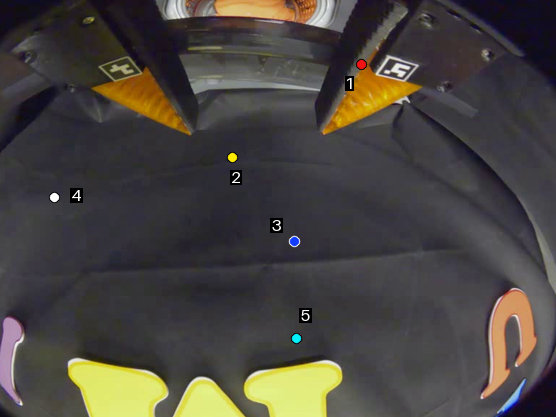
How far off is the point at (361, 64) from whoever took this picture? Relative to the camera, the point at (361, 64) sits at a depth of 0.076 m.
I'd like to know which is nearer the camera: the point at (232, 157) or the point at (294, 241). The nearer to the camera, of the point at (232, 157) and the point at (294, 241), is the point at (294, 241).
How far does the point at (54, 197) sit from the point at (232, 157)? The vector from the point at (232, 157) to the point at (54, 197) has a length of 0.474 m.
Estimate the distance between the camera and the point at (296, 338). The depth of the point at (296, 338) is 0.273 m.
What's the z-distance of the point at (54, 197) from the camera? From the viewpoint of this photo, the point at (54, 197) is 0.388 m away.
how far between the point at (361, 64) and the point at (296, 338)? Measured in 3D, the distance from the point at (361, 64) to the point at (296, 338) is 0.330 m.
